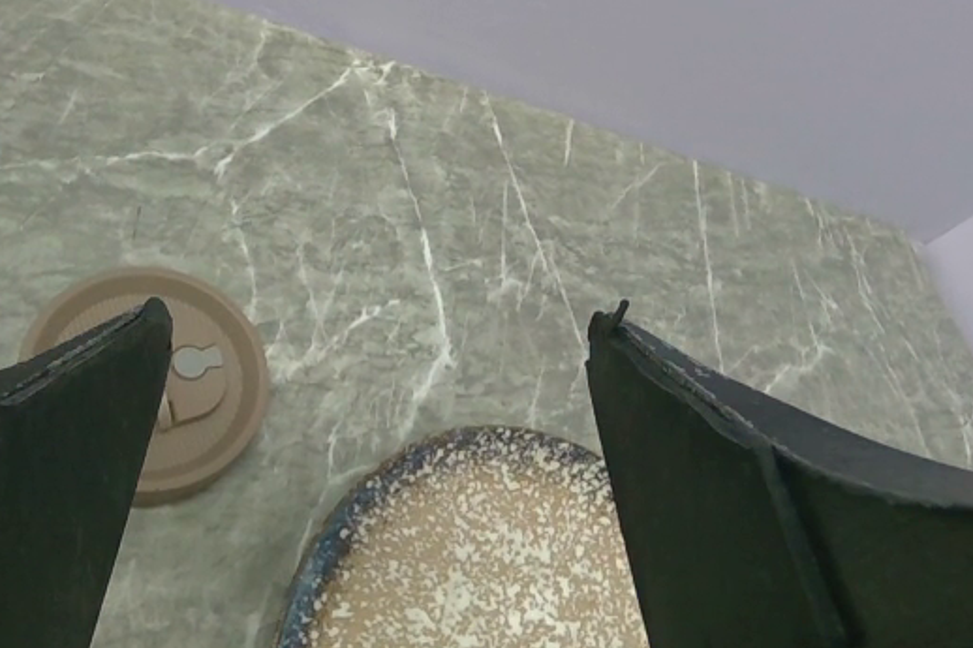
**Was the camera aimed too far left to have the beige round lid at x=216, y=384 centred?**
No.

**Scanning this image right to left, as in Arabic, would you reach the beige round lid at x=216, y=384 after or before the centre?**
After.

